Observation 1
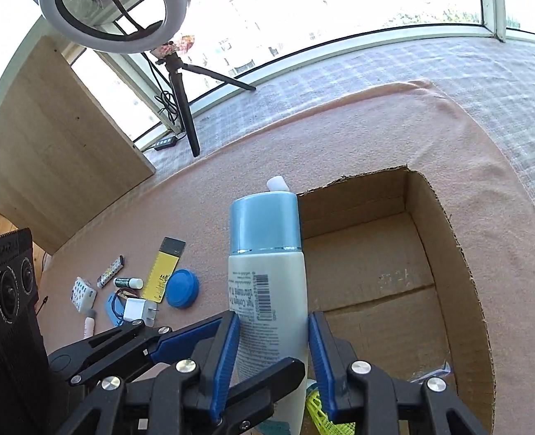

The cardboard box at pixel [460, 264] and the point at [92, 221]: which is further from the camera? the point at [92, 221]
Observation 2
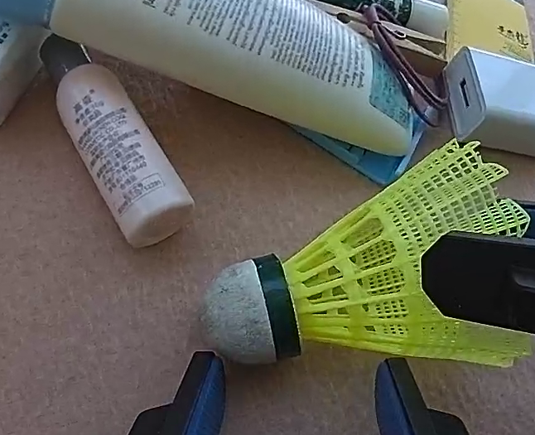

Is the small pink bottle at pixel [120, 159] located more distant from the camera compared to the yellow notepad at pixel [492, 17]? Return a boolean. false
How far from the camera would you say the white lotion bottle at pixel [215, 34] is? 13.0 centimeters
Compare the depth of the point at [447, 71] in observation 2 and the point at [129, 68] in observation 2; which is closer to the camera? the point at [129, 68] in observation 2
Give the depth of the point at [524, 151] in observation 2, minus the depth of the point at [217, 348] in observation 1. 9.4 centimeters
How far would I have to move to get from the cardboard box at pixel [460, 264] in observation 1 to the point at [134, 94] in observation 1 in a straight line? 62.1 centimeters
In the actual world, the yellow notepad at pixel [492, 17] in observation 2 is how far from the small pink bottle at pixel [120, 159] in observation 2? 18.6 centimeters
